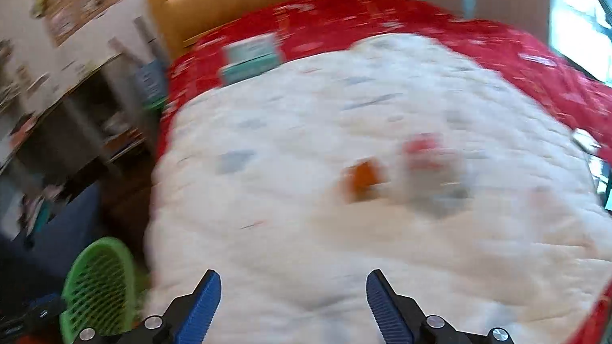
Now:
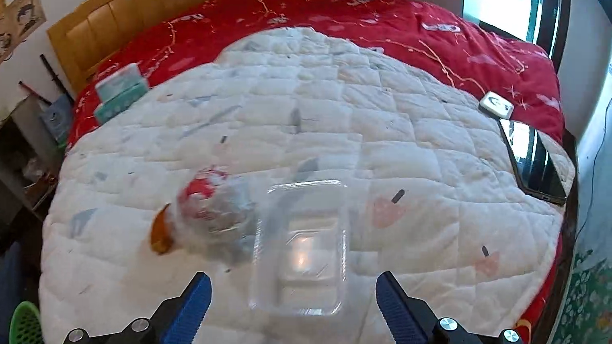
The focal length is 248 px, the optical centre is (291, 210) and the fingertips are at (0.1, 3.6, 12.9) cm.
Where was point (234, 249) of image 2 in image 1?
[436, 205]
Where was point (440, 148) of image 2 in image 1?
[555, 165]
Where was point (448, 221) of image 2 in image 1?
[568, 215]
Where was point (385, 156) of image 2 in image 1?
[526, 161]
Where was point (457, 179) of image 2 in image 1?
[568, 189]
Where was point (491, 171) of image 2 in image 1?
[586, 190]
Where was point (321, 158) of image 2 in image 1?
[486, 152]
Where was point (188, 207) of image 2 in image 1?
[424, 159]
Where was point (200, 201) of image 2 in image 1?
[437, 155]
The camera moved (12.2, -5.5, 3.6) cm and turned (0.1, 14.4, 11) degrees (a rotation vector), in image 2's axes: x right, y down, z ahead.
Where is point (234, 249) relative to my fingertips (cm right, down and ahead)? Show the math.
Same point in image 1: (436, 205)
Lens distortion: too large to triangulate
Estimated depth ≈ 19.4 cm
Right of the camera ≈ -4.6 cm
Down from the camera ≈ 3.2 cm
Offset = (right, down, depth) - fingertips = (-4.6, 3.2, 19.4) - (0.1, 3.6, 12.9) = (-4.7, -0.4, 6.5) cm
If I closed now, would that point be between the fingertips? no
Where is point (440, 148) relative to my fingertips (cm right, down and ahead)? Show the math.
Same point in image 1: (555, 165)
Lens distortion: too large to triangulate
Estimated depth ≈ 22.3 cm
Right of the camera ≈ 15.7 cm
Down from the camera ≈ -6.5 cm
Offset = (right, down, depth) - fingertips = (15.7, -6.5, 22.3) - (0.1, 3.6, 12.9) = (15.6, -10.1, 9.4) cm
If I closed now, would that point be between the fingertips? no
